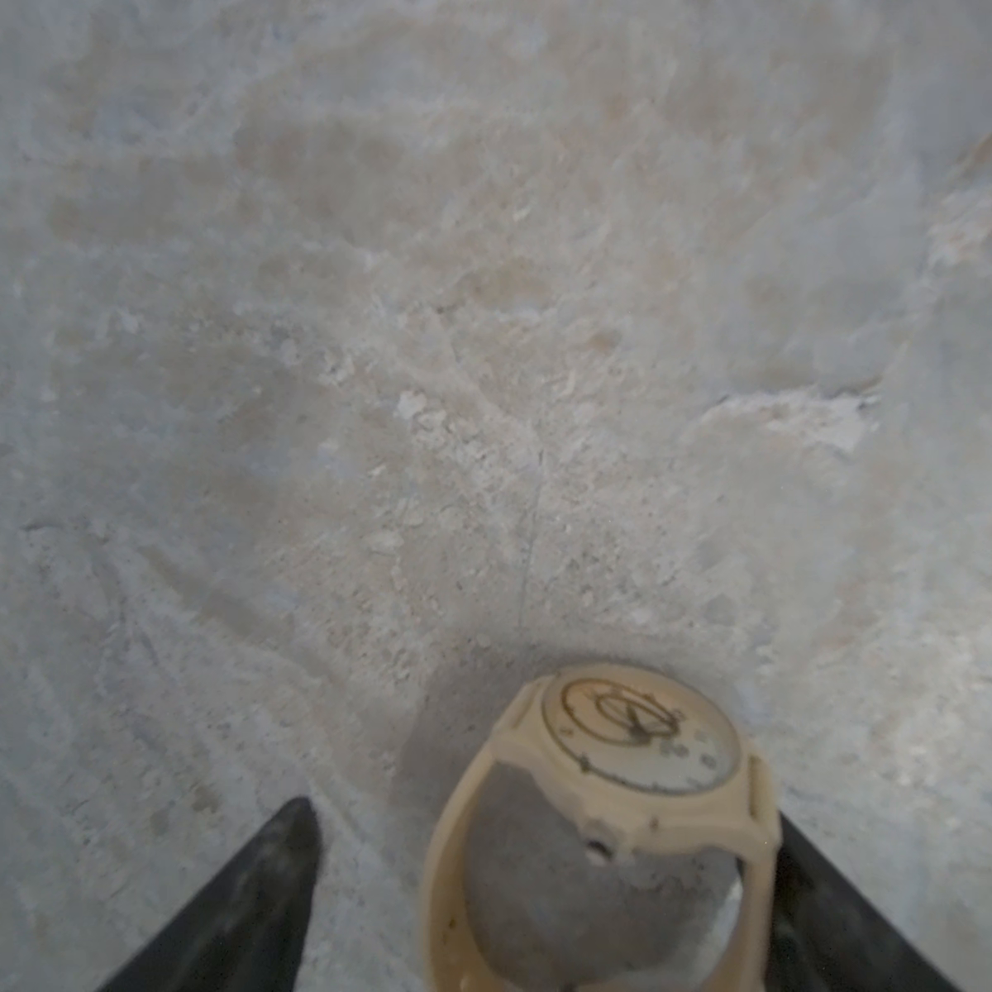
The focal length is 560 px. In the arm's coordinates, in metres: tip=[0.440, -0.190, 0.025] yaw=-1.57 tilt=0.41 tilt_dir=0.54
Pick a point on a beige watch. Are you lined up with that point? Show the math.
Beige watch: pixel (639, 749)
Where the gripper would land: (542, 788)
Offset right in the picture ~ 0.018 m
Offset up in the picture ~ 0.019 m
Picture right, in the arm's axes = (cos(yaw), sin(yaw)) = (cos(-1.57), sin(-1.57)) = (0.001, -1.000)
Picture up, in the arm's axes = (-sin(yaw), cos(yaw)) = (1.000, 0.001)
Move = offset right * picture right + offset up * picture up = 0.018 * (0.001, -1.000) + 0.019 * (1.000, 0.001) = (0.019, -0.018) m
Goal = tip + move = (0.440, -0.190) + (0.019, -0.018) = (0.459, -0.208) m
Distance to move = sqrt(0.019**2 + (-0.018)**2) = 0.026 m
Lined up (within 0.02 m)? 0.026 >= 0.02, so no
